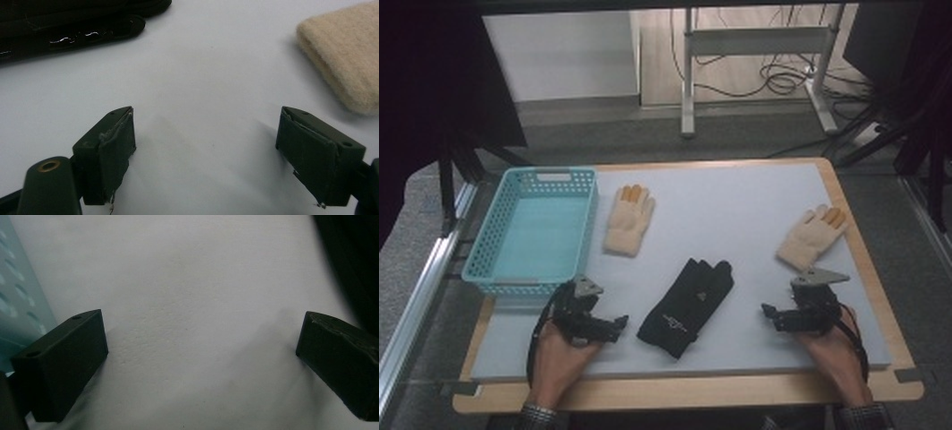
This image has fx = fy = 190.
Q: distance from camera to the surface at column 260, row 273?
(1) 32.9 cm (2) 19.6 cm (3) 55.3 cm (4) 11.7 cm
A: (4) 11.7 cm
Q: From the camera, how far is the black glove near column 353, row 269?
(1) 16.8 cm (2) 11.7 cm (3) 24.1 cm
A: (2) 11.7 cm
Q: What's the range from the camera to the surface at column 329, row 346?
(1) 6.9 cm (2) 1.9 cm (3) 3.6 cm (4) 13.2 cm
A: (1) 6.9 cm
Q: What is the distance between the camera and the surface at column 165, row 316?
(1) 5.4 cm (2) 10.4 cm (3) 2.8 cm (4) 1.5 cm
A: (2) 10.4 cm
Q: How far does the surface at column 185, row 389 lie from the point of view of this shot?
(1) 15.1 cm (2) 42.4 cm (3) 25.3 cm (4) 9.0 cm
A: (4) 9.0 cm
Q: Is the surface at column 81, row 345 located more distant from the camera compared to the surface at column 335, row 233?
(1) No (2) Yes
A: (1) No
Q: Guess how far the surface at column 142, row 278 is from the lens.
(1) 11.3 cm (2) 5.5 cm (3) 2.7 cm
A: (1) 11.3 cm
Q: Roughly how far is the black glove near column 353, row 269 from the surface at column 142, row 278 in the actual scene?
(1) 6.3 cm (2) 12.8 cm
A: (2) 12.8 cm
